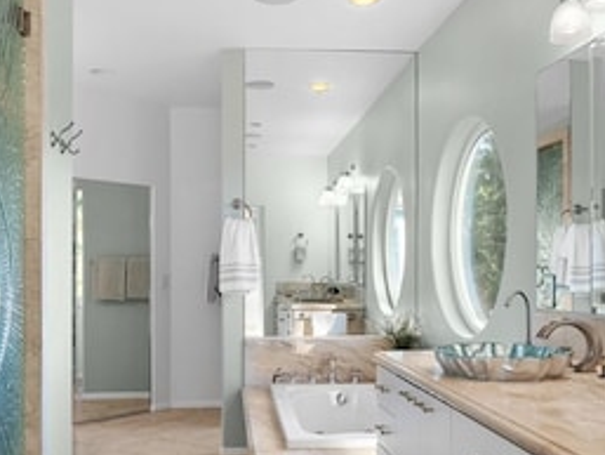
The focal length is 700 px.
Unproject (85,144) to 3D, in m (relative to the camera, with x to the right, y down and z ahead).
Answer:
(-1.72, -0.64, 5.53)

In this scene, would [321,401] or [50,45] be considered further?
[321,401]

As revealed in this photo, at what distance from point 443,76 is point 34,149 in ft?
7.80

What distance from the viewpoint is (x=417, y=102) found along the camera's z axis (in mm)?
4633

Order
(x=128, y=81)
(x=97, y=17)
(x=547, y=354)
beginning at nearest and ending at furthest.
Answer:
(x=547, y=354), (x=97, y=17), (x=128, y=81)

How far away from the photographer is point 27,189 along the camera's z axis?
2.76 metres

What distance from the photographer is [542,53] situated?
2840 mm

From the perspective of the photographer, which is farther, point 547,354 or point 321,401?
point 321,401

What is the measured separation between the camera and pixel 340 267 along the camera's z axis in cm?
515

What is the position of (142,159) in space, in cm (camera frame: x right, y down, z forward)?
(-136, -56, 593)

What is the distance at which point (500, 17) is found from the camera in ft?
10.8

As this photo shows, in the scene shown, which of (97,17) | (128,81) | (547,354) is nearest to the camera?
(547,354)

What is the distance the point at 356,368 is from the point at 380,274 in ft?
3.07

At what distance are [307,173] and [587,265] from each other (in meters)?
3.33

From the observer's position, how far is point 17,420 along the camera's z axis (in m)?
2.61

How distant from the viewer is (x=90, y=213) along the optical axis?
6.31m

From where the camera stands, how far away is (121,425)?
5.36 m

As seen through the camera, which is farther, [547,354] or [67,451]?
[67,451]

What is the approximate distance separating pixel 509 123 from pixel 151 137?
3615 mm

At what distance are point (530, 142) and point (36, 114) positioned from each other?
6.51 ft

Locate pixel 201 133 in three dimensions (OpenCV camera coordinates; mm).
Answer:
(-881, -793, 6068)

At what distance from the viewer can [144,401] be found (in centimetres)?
613

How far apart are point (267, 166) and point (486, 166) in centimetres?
232
